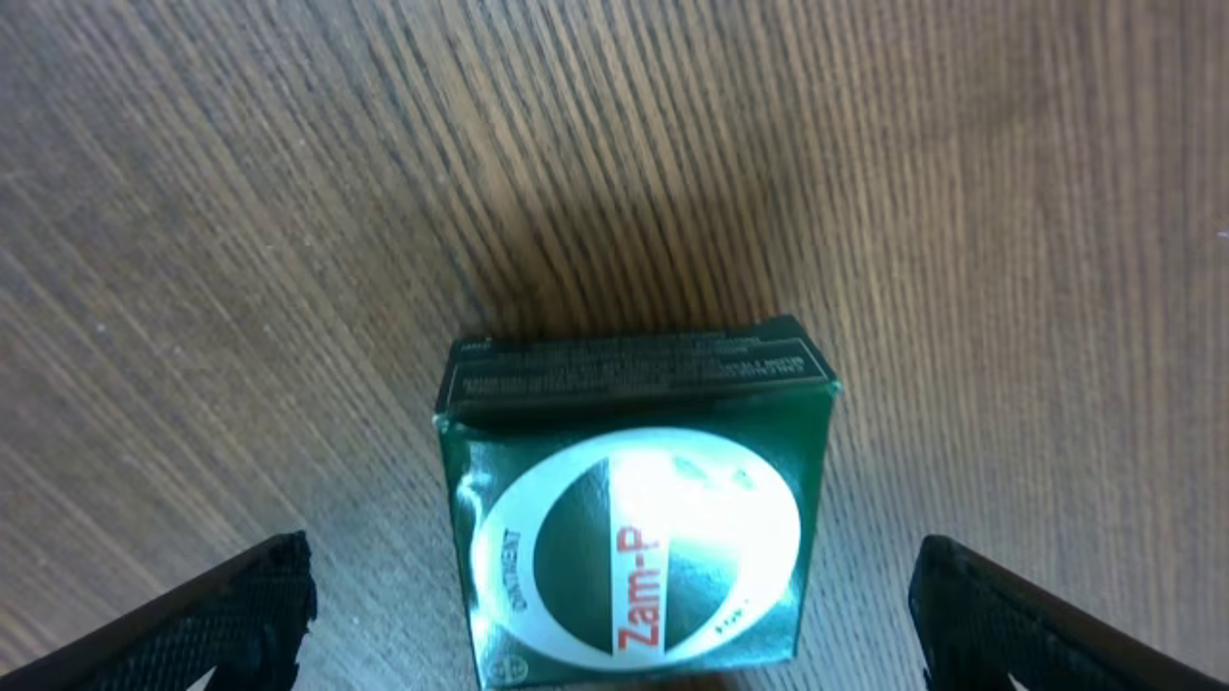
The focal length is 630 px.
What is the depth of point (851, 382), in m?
0.128
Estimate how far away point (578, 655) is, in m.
0.115
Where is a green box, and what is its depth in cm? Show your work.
Location: (634, 444)
Edge pixels: (451, 516), (819, 489)
Span in the image = √((819 − 451)² + (516 − 489)²) = 369 px
True span ≈ 6.1 cm
Depth = focal length × true span ÷ span in the image = 630 × 6.1 ÷ 369 = 10.4 cm
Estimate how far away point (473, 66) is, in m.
0.097
